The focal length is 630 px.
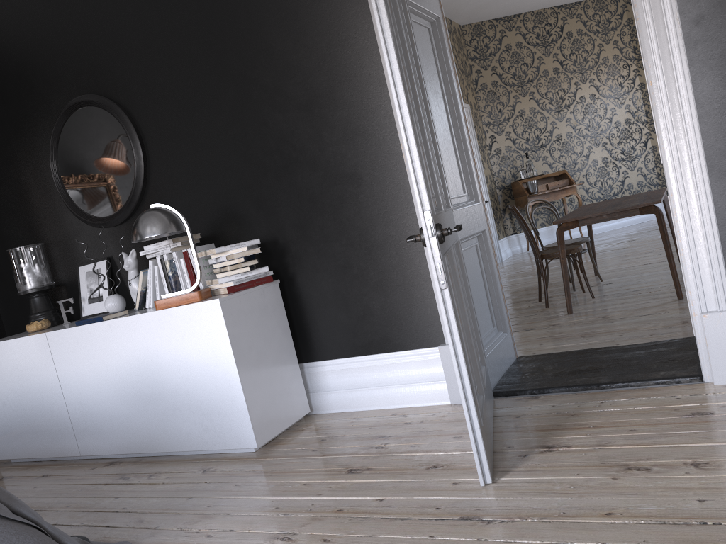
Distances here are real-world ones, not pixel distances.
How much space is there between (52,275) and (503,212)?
7604 mm

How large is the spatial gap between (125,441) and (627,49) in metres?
10.4

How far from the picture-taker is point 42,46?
14.7 ft

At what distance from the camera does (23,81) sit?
182 inches

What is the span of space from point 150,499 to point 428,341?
167 cm

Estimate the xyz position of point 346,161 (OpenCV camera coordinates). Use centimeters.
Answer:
(-9, -70, 357)

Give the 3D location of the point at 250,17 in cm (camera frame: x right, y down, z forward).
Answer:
(-66, -156, 367)

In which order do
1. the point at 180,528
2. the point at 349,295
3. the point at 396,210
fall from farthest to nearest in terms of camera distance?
the point at 349,295 → the point at 396,210 → the point at 180,528

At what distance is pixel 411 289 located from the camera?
11.6 feet

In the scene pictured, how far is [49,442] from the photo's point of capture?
13.9 feet

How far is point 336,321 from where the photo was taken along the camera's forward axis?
3.80 meters

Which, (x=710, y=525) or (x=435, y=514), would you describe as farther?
(x=435, y=514)

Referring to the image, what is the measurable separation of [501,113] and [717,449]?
9.03 metres

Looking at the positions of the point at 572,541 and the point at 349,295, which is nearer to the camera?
the point at 572,541

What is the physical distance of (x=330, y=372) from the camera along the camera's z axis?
3869 millimetres

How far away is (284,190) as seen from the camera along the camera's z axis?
379cm

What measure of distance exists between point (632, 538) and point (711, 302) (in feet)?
4.73

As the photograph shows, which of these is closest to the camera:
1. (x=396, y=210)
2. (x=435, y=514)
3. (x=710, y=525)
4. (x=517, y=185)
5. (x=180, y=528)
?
(x=710, y=525)

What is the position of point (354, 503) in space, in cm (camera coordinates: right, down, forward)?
(-3, 89, 254)

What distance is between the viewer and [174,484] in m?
3.29

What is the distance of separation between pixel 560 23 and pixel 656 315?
25.7 feet

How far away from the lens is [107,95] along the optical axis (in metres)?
4.28

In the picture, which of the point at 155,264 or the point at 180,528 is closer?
the point at 180,528
